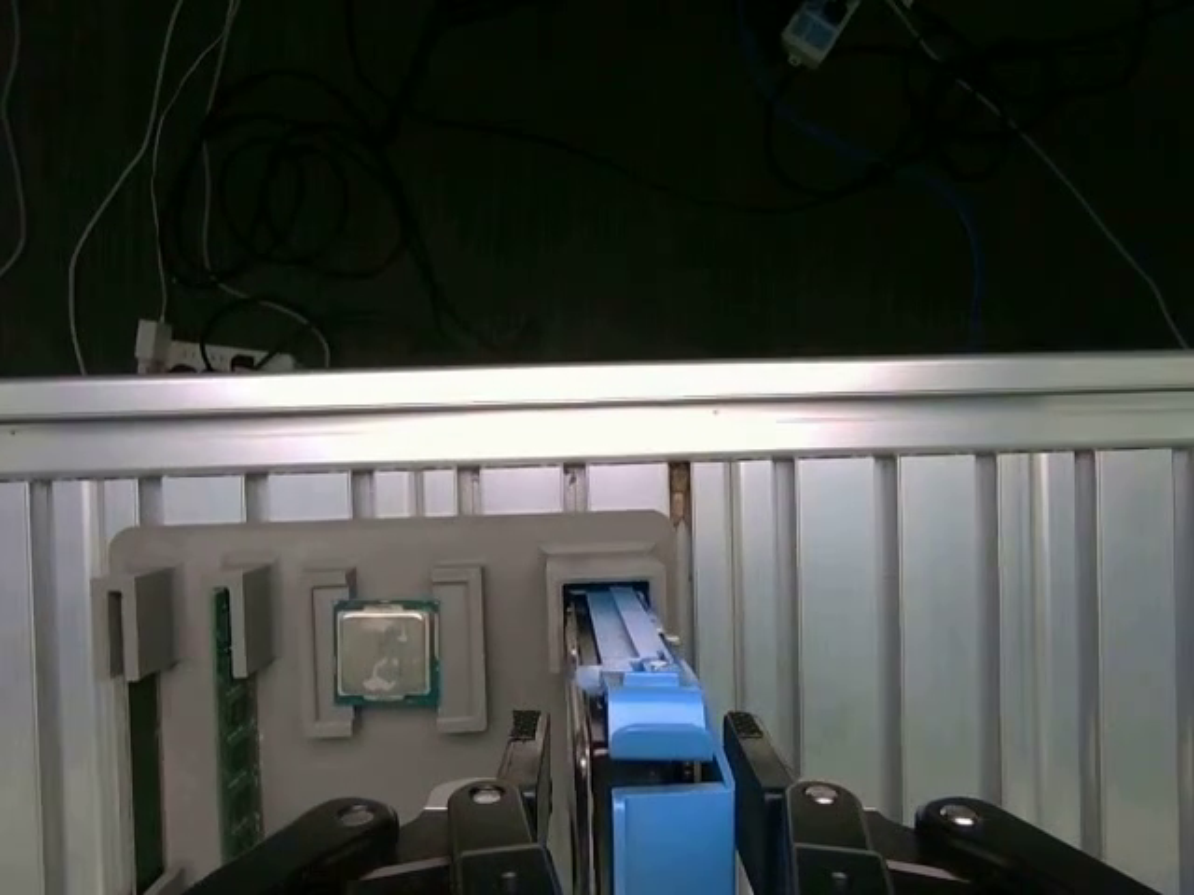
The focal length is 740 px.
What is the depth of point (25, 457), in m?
0.271
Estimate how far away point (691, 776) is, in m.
0.124
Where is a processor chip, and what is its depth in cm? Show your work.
Position in the image: (387, 662)
Edge pixels: (336, 652), (435, 652)
Size in pixels = 435 - 336 = 99 px
Real size: about 3.4 cm
Depth = focal length * real size / size in pixels = 740 * 3.4 / 99 = 25.4 cm
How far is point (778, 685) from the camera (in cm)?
28.2
